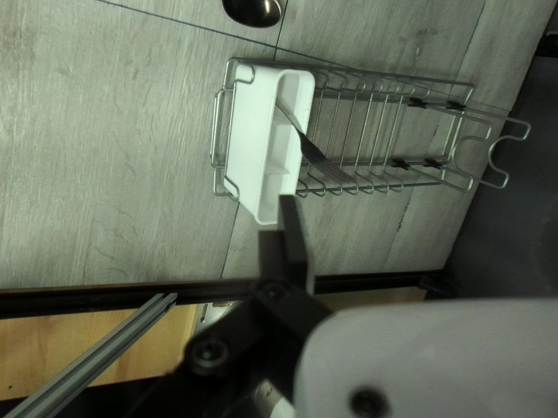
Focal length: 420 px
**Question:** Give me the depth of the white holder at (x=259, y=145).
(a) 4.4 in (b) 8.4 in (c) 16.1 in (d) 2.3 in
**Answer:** (c)

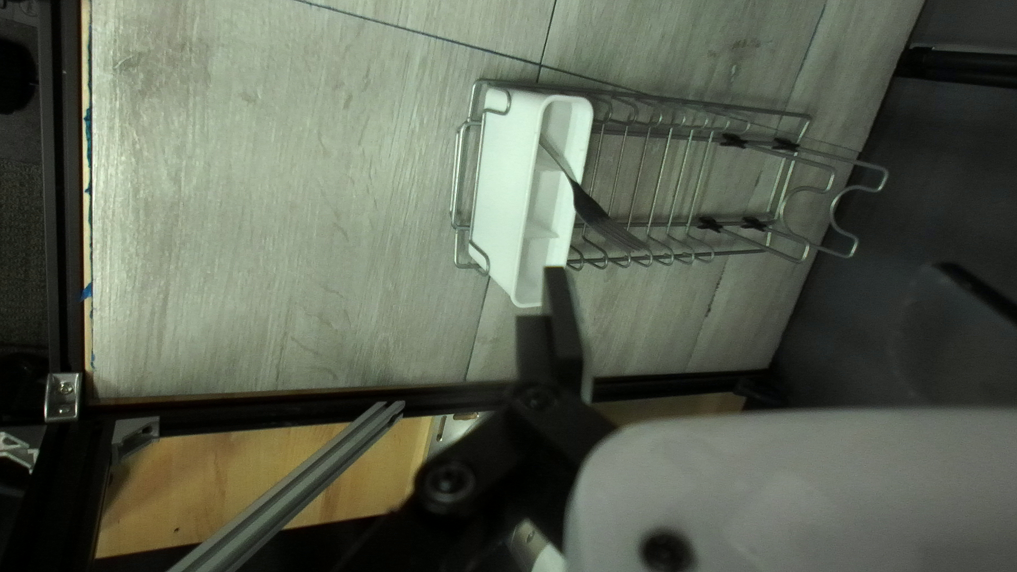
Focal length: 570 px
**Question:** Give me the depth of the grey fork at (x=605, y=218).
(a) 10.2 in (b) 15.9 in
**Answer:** (b)

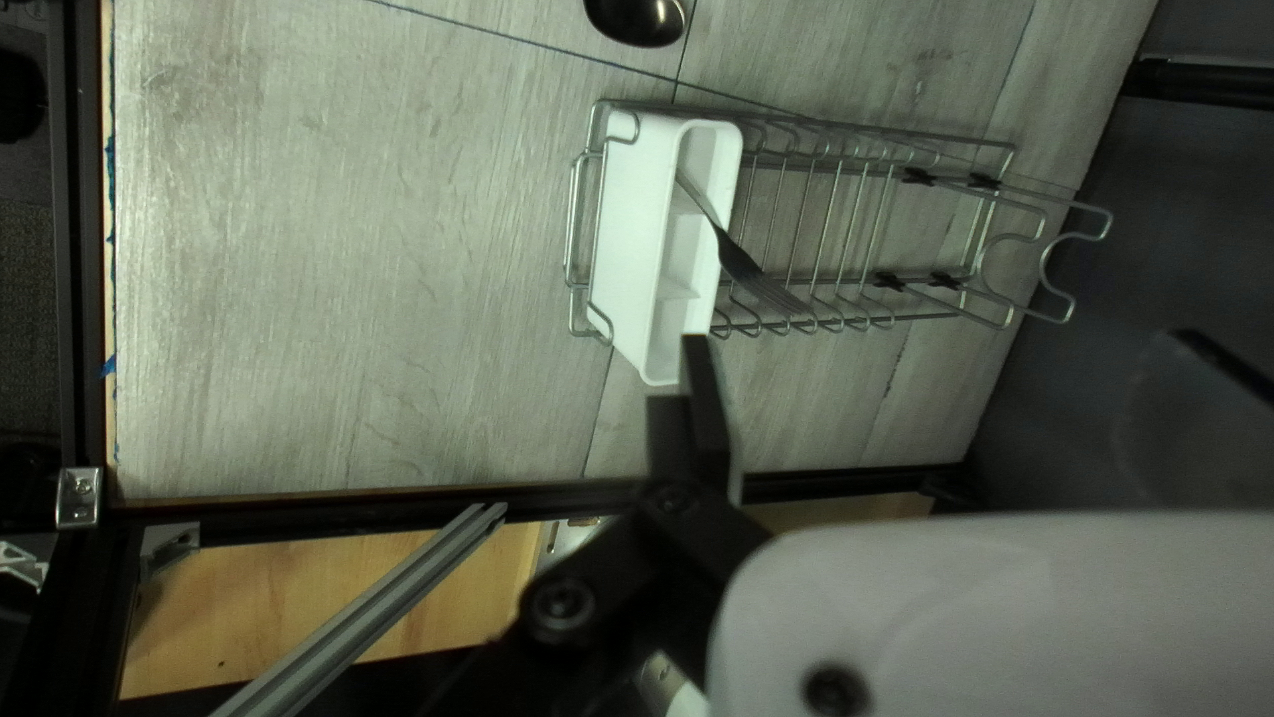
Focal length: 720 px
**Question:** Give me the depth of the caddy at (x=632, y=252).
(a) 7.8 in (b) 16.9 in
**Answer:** (b)

